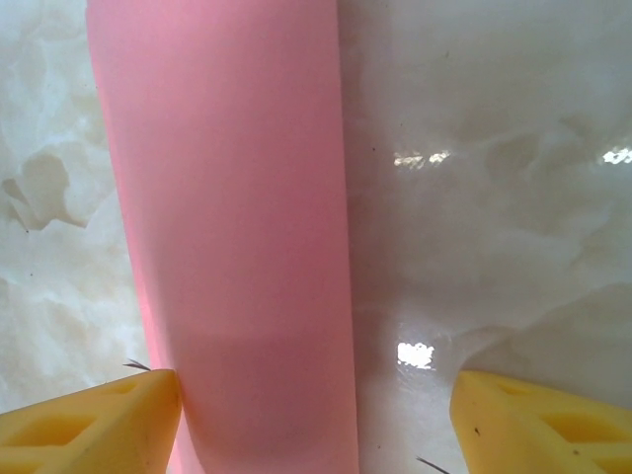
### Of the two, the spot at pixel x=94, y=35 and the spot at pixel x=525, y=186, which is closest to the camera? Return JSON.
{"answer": "spot at pixel x=525, y=186"}

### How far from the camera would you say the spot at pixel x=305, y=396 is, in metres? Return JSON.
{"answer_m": 0.092}

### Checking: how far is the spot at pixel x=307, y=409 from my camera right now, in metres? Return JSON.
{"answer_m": 0.093}

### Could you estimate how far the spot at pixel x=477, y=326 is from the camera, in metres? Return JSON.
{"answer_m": 0.087}

